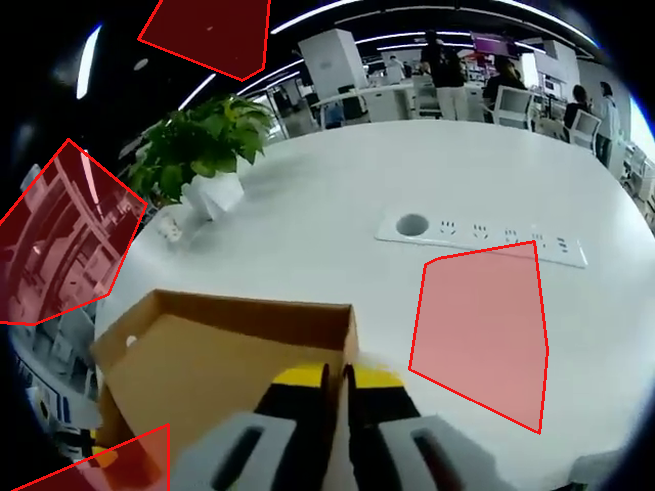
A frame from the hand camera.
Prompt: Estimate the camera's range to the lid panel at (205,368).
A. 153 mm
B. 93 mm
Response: A. 153 mm

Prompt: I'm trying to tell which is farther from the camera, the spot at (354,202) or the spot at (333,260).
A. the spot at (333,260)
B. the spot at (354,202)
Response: B. the spot at (354,202)

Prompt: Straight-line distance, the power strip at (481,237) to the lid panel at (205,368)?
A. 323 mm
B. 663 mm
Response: A. 323 mm

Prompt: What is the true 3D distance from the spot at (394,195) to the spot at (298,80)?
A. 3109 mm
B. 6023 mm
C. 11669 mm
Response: B. 6023 mm

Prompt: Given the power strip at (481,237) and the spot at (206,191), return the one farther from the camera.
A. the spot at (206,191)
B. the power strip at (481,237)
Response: A. the spot at (206,191)

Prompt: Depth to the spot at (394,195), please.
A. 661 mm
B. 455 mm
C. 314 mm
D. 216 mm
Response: C. 314 mm

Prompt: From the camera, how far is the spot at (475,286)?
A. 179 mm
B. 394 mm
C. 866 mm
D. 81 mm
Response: A. 179 mm

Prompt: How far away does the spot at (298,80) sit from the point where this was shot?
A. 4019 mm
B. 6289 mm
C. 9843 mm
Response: A. 4019 mm

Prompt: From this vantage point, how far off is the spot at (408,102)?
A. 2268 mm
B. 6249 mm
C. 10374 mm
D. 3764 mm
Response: A. 2268 mm

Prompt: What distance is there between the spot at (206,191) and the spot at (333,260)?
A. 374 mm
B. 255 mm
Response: A. 374 mm

